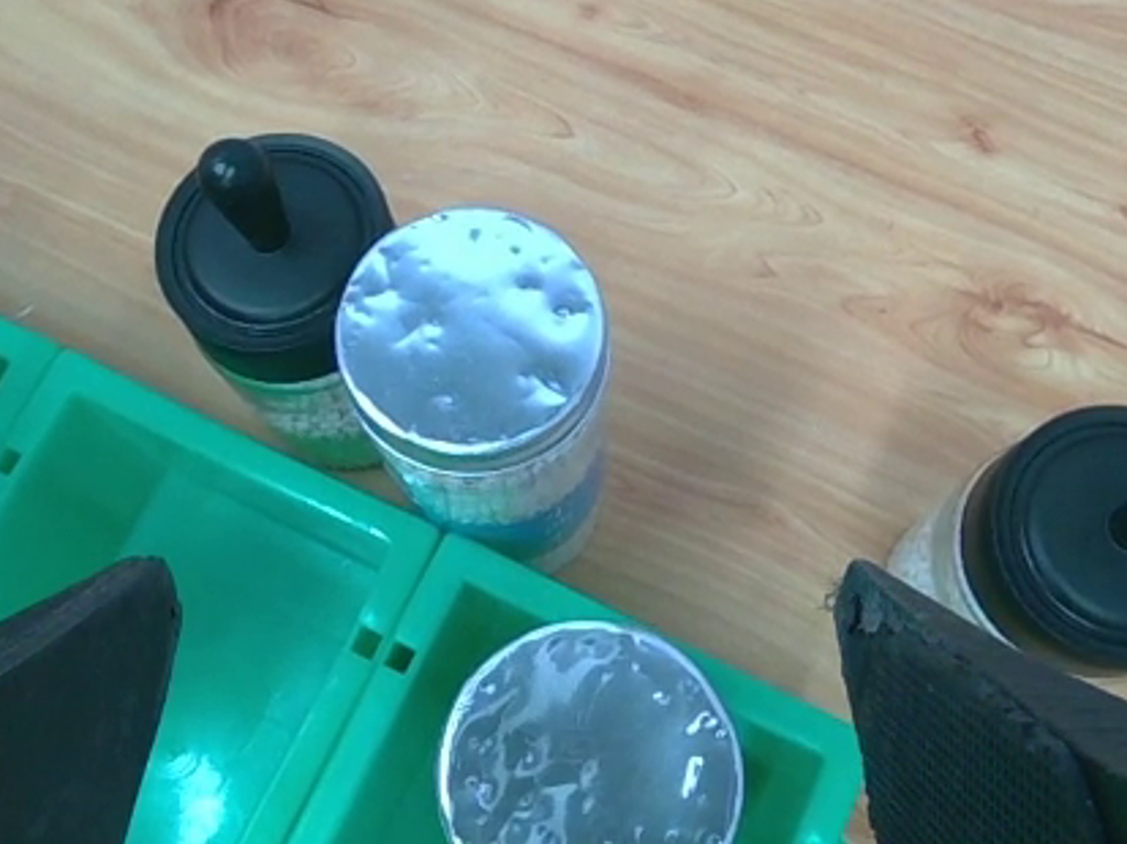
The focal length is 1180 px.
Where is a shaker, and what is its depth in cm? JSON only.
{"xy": [589, 777], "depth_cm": 21.7}
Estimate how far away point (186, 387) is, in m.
0.406
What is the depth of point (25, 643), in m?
0.113
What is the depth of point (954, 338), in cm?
39.7
